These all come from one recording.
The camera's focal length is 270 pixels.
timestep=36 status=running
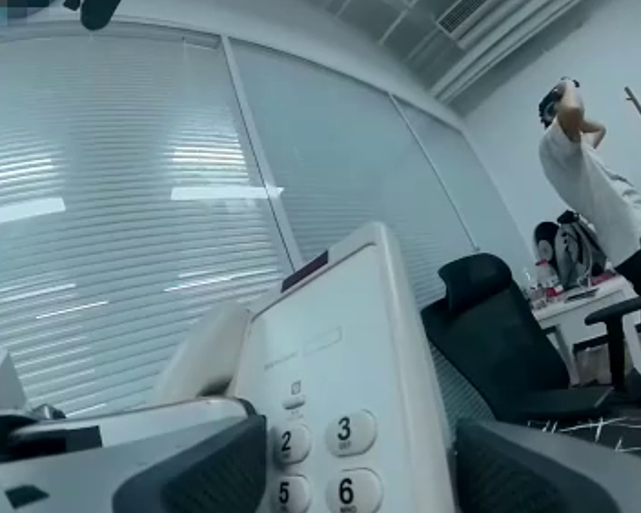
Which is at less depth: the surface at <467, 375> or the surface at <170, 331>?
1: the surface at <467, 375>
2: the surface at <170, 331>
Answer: 2
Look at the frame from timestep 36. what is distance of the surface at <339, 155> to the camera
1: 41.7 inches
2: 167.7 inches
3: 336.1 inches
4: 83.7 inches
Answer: 1
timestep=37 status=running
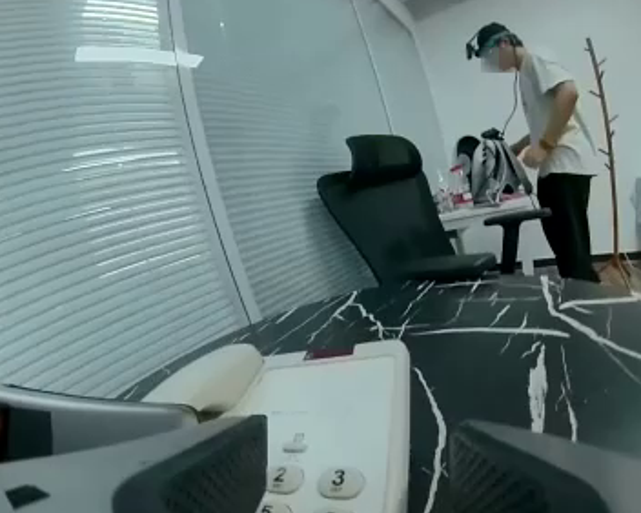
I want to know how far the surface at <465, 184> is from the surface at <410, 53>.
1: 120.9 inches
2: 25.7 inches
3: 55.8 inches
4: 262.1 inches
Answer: 3
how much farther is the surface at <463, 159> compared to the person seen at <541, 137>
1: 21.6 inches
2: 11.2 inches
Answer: 1
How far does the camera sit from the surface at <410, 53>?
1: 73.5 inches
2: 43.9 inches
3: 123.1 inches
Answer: 1
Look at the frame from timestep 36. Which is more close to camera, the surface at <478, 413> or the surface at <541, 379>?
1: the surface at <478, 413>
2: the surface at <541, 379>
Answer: 2
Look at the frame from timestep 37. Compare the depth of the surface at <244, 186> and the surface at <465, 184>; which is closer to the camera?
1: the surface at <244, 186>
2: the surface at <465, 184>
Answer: 1
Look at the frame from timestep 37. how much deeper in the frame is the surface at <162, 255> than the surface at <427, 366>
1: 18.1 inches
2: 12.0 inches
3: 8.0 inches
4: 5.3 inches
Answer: 2
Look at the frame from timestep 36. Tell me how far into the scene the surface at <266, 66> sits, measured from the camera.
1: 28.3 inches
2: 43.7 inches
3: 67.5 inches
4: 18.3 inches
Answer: 2
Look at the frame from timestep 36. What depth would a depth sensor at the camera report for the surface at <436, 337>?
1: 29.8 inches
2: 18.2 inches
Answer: 1
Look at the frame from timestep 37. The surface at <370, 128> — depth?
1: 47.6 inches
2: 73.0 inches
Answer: 1
